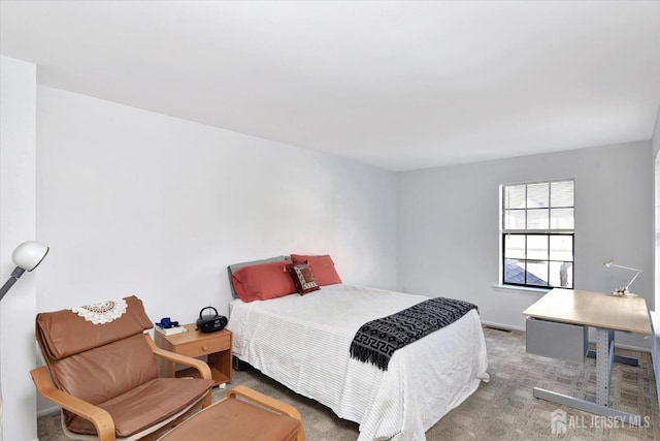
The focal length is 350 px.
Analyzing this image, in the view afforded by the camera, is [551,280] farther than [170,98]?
Yes

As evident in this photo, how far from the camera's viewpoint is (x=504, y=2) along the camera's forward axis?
1567 mm

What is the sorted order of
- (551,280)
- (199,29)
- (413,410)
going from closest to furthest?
(199,29)
(413,410)
(551,280)

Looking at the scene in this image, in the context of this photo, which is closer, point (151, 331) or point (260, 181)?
point (151, 331)

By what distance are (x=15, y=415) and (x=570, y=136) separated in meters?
5.37

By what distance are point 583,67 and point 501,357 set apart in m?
2.93

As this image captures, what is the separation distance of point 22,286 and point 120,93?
5.04 ft

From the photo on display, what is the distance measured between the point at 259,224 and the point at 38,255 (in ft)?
7.19

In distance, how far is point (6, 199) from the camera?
217cm

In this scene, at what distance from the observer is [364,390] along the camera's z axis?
7.60ft

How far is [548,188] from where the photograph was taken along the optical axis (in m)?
4.73

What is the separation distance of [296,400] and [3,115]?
2835 mm

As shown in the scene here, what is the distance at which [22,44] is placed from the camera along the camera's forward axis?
6.59 ft

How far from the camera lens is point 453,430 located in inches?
95.7

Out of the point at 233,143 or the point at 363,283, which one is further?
the point at 363,283

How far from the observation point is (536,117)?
3170 mm

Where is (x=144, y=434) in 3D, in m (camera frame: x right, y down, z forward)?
(-1.00, 1.15, 1.87)

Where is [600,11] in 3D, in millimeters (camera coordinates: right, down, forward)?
(1266, -975, 1626)

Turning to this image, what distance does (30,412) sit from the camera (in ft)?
7.29

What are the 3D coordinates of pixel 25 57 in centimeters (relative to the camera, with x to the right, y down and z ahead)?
(-190, -101, 216)

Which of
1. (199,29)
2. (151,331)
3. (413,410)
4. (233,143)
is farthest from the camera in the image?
(233,143)

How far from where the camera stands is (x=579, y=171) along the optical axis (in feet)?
14.4

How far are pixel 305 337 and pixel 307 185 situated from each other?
7.60 ft
